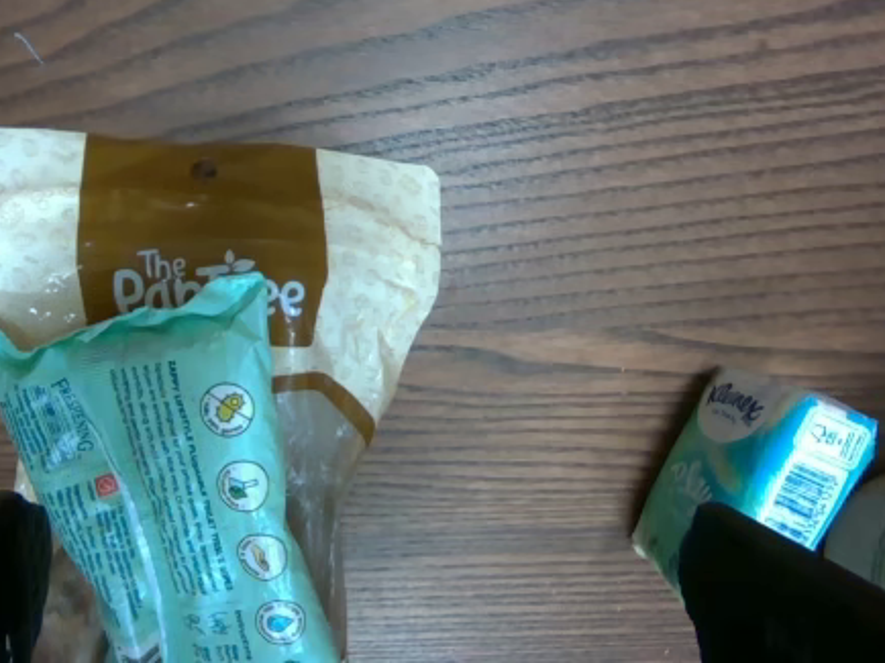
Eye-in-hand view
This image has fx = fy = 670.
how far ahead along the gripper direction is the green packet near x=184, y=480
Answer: 5.3 cm
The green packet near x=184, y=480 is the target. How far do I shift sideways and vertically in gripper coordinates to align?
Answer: Left 4.1 cm, down 3.8 cm
